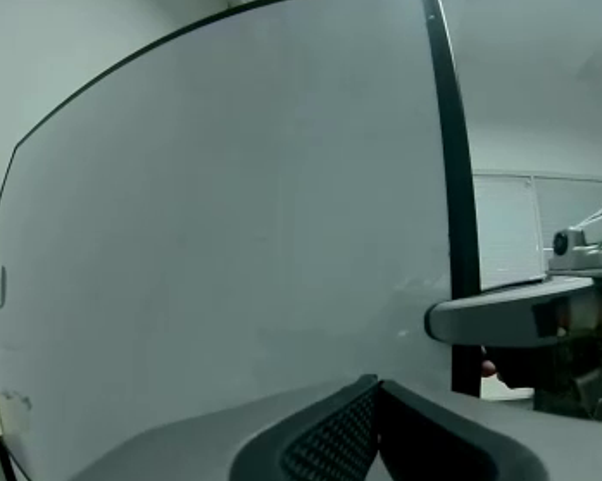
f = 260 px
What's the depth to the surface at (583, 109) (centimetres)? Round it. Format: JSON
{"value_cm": 150}
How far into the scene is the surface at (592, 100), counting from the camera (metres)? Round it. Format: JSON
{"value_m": 1.46}
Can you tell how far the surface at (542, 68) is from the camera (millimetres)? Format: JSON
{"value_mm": 1671}
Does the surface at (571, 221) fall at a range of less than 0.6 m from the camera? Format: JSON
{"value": false}
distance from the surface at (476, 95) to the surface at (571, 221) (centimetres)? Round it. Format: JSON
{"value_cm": 152}
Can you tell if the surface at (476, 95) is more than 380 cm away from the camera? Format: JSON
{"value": false}
